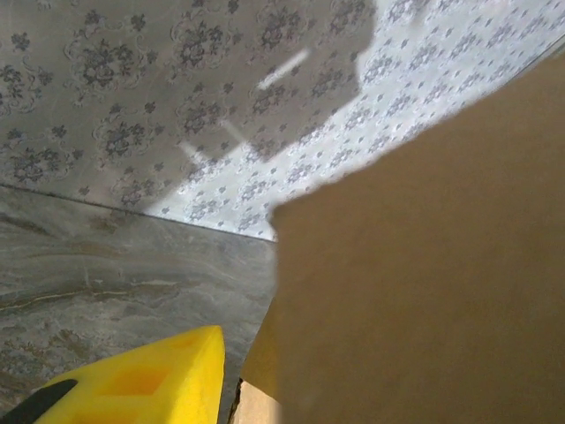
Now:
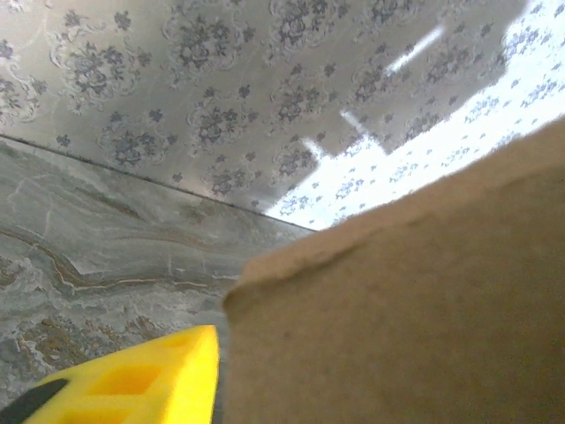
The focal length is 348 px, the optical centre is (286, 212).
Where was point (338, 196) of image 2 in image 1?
[244, 198]
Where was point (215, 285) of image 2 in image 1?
[135, 292]
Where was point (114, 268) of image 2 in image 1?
[28, 287]
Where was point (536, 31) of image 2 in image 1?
[390, 58]
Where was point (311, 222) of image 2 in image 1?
[220, 224]
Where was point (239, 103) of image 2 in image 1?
[145, 118]
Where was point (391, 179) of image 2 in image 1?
[290, 180]
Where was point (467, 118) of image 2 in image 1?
[347, 126]
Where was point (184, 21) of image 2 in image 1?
[87, 44]
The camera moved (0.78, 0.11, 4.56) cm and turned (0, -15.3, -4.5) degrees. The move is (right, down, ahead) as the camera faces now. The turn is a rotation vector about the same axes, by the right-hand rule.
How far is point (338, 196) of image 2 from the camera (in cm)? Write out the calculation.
Match in image 1: (244, 198)
Lens distortion: small
With the camera's turn undone = (244, 198) rotated by (0, 15.3, 4.5) degrees = (339, 198)
Parallax in y = 198 - 196 = 2 px, too small to triangulate
Estimated depth ≈ 52.1 cm
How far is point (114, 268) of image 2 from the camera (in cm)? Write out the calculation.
Match in image 1: (28, 287)
Lens distortion: small
With the camera's turn undone = (28, 287) rotated by (0, 15.3, 4.5) degrees = (146, 262)
Parallax in x = 146 - 114 = 32 px
Pixels from centre = 146 - 286 = -140 px
Depth = (focal length * move right - pixels from centre * move ahead) / parallax = (348 * 0.78 - (-140) * 4.56) / 32 = (271.44 - (-638.4)) / 32 = 909.84 / 32 = 28.4 cm
